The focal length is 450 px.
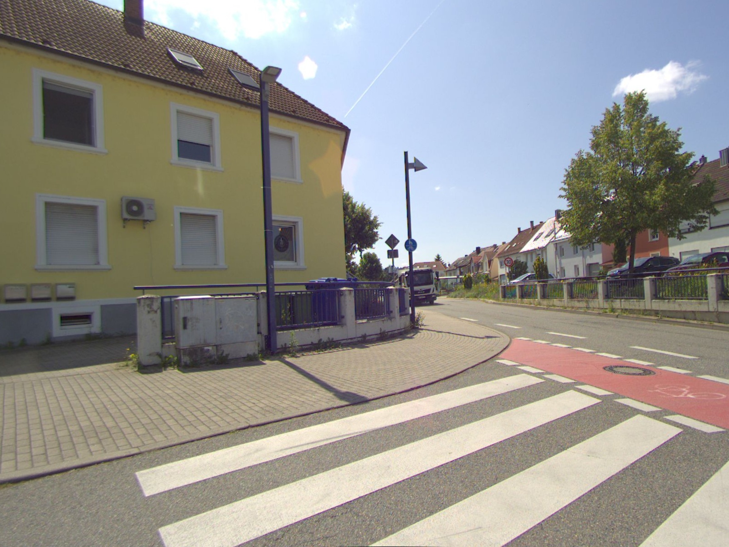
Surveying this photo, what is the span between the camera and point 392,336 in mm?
11434

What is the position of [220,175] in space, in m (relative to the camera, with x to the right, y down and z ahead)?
(-4.60, -3.03, 14.75)

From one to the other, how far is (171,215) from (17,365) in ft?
21.4

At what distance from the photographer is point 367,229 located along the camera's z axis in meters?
46.4

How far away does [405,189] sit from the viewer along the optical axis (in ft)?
48.9

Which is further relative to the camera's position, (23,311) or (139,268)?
(139,268)

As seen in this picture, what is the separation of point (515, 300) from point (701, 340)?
1534cm

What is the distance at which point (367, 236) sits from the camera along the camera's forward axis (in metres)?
45.9

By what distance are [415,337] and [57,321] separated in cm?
905

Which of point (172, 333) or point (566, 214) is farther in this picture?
point (566, 214)

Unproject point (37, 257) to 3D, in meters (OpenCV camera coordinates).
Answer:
(-8.04, -0.37, 11.61)

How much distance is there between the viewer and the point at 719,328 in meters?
12.3

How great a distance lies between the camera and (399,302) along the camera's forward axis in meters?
13.8

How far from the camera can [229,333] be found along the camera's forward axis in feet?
27.7

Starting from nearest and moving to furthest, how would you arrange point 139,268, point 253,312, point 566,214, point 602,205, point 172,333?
1. point 172,333
2. point 253,312
3. point 139,268
4. point 602,205
5. point 566,214

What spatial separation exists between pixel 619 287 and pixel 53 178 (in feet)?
68.9

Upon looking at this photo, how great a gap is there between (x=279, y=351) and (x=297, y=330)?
72 centimetres

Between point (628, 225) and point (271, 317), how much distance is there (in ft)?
60.6

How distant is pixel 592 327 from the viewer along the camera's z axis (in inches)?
496

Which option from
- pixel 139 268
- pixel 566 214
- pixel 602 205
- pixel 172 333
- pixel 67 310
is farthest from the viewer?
pixel 566 214

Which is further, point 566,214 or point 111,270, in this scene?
point 566,214

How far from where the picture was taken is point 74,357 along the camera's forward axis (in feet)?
28.0

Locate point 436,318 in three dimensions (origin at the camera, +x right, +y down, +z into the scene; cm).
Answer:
(265, 158, 1624)
